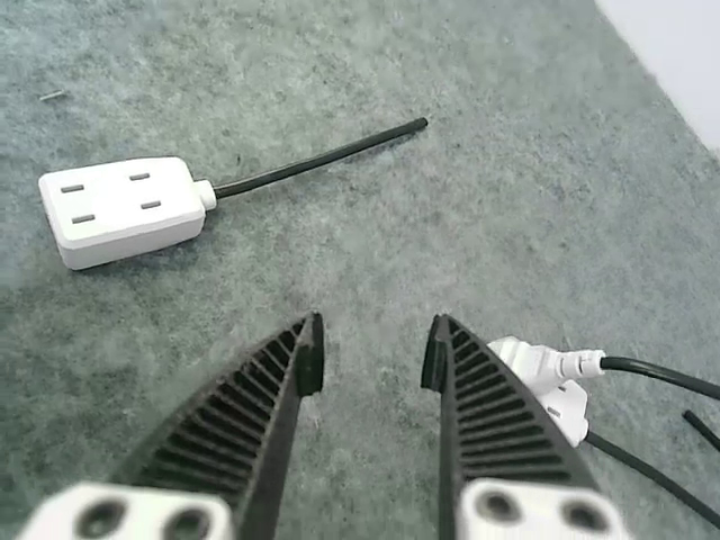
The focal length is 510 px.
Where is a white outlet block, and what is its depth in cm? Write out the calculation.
Position in the image: (124, 207)
Endpoints: (50, 224), (209, 185)
Apparent size = √((209 - 50)² + (224 - 185)²) = 164 px
Real size ≈ 5.8 cm
Depth = focal length · real size / apparent size = 510 · 5.8 / 164 = 18.0 cm
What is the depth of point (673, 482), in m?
0.239
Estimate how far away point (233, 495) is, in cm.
7.9
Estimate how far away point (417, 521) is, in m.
0.188
